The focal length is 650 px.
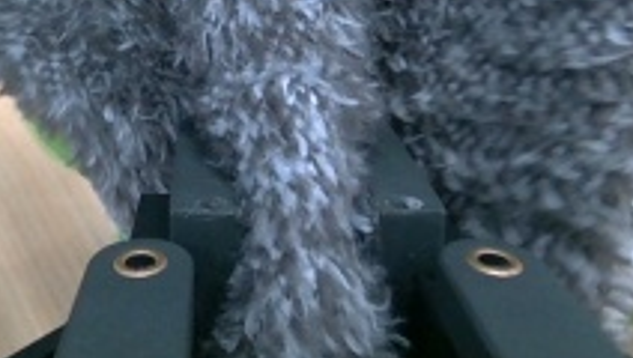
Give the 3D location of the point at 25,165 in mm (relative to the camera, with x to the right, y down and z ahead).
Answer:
(-139, -6, 294)

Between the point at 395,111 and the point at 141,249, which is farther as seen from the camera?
the point at 395,111

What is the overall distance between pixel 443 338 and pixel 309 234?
0.019 metres

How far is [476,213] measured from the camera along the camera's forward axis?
9.8cm

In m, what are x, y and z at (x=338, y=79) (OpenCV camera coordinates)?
(0.003, -0.013, 0.084)

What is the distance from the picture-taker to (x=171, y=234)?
3.03 inches

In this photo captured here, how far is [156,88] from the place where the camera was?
9.2 cm

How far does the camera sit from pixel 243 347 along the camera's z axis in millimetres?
76

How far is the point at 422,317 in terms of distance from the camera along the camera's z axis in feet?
0.268

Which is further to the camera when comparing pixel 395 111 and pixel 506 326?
pixel 395 111

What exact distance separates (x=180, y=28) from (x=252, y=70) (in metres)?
0.013

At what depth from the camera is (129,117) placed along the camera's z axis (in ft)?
0.304

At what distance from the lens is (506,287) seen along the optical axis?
2.88 inches

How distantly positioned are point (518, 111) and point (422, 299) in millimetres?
31

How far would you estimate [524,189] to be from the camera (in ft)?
0.315

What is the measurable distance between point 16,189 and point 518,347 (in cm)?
27.1

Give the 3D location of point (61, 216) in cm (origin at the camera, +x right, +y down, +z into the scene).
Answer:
(-11.3, 1.7, 27.7)

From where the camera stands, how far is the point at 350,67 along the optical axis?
3.33 inches

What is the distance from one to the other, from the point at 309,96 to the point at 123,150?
30 mm

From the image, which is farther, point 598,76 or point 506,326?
point 598,76
